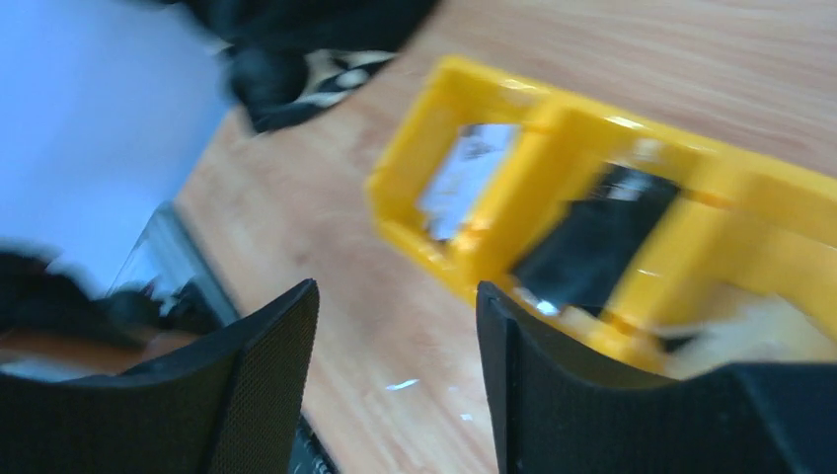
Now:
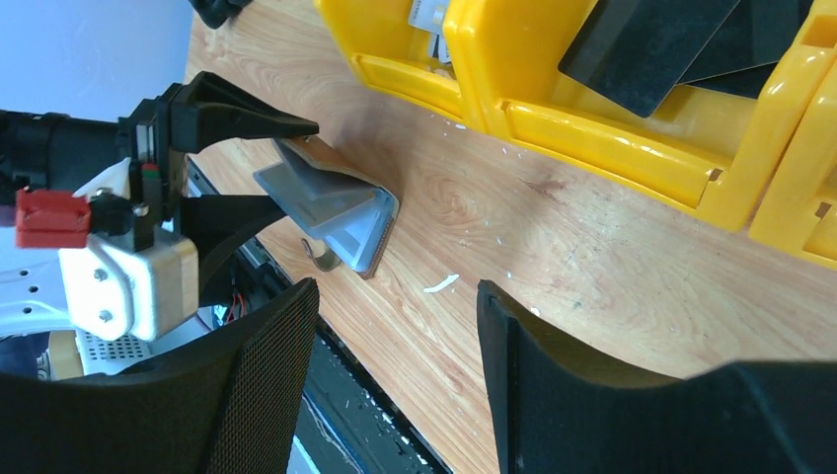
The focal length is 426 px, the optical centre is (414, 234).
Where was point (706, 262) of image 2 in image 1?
hidden
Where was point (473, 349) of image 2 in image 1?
[416, 437]
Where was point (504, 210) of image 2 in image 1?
[457, 344]
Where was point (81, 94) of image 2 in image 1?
[109, 146]
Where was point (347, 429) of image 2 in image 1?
out of view
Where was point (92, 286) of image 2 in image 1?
hidden
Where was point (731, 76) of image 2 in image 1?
[592, 307]
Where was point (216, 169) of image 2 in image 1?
[215, 240]
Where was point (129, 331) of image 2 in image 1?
hidden
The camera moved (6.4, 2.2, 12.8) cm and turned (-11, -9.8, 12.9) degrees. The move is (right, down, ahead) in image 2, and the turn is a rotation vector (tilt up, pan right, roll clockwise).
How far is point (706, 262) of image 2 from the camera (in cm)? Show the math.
Same point in image 1: hidden, so can't triangulate
Depth by eye ≈ 18.6 cm
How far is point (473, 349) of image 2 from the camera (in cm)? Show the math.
Same point in image 1: (416, 437)
Lens distortion: small
Without the rotation = (416, 437) rotated by (11, 9.8, -12.9) degrees = (521, 335)
Parallax in x = 521 − 473 = 48 px
Pixels from centre = 521 − 414 = 107 px
Depth = (focal length × move right − pixels from centre × move ahead) / parallax = (426 × 6.4 − 107 × 12.8) / 48 = (2726.4 − 1369.6) / 48 = 1356.8 / 48 = 28.3 cm
